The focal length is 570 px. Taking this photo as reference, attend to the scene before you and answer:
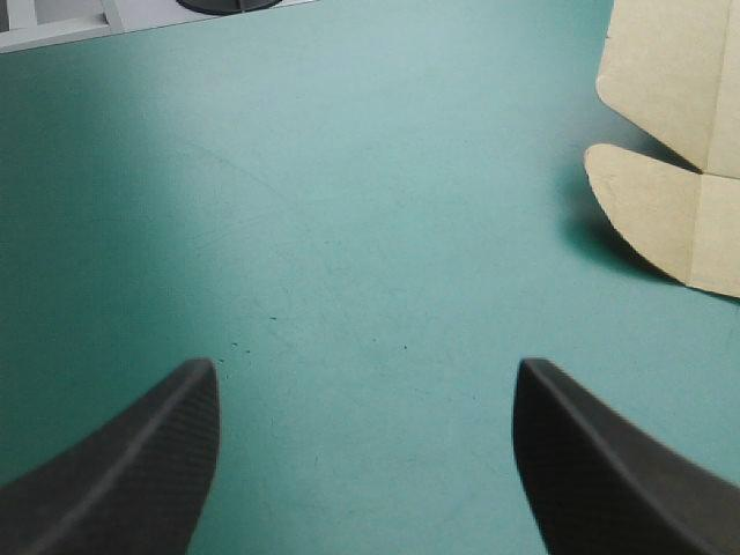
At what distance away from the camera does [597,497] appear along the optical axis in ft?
0.271

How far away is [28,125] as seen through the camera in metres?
0.515

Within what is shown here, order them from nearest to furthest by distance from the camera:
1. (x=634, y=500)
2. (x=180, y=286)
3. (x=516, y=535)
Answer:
1. (x=634, y=500)
2. (x=516, y=535)
3. (x=180, y=286)

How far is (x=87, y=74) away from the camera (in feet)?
1.866

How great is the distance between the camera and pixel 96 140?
50.2 centimetres

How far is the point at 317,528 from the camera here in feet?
0.975

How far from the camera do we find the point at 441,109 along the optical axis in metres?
0.538

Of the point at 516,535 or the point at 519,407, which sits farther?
the point at 516,535

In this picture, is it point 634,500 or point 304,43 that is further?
point 304,43

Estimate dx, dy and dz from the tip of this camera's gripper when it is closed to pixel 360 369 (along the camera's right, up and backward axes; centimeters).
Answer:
(-0.5, -4.4, -23.7)

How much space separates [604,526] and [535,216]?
38.2 centimetres

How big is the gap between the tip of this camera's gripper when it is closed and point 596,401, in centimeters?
4.4

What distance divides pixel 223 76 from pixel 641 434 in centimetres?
55.3

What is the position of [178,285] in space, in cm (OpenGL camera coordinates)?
(-13.1, -2.5, -40.1)

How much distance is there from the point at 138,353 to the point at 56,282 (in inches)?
3.56

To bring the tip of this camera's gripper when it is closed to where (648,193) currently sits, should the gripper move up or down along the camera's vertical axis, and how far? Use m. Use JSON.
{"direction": "up", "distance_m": 0.072}

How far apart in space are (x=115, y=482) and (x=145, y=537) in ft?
0.051

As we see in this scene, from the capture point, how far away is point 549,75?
574 millimetres

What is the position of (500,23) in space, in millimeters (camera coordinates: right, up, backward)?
(149, 252, -642)

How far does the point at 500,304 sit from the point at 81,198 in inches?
13.08

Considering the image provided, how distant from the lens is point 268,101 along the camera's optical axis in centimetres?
54.4

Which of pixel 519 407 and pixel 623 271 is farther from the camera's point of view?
pixel 623 271

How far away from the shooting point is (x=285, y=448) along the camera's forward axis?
0.325m

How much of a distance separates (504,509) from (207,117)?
1.327 ft

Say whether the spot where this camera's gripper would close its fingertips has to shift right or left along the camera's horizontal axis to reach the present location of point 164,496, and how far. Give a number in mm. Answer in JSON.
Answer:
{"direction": "left", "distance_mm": 34}

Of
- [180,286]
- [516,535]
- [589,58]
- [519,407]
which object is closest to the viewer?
[519,407]

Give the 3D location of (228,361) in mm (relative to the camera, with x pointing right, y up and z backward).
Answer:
(-87, -71, -361)
